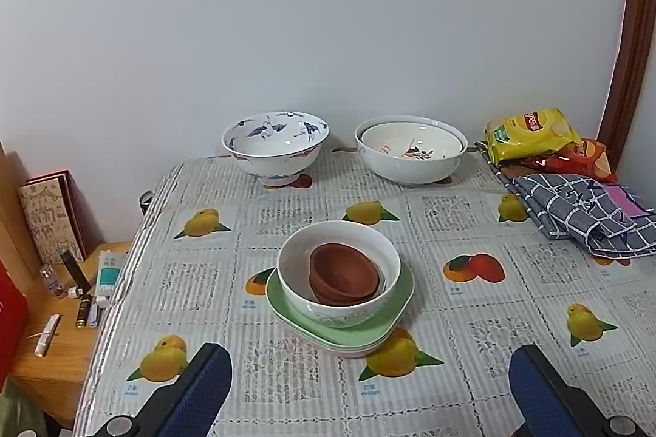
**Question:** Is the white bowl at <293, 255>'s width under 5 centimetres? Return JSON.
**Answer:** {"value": false}

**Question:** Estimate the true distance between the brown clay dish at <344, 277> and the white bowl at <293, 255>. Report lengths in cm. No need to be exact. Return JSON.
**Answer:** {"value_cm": 6}

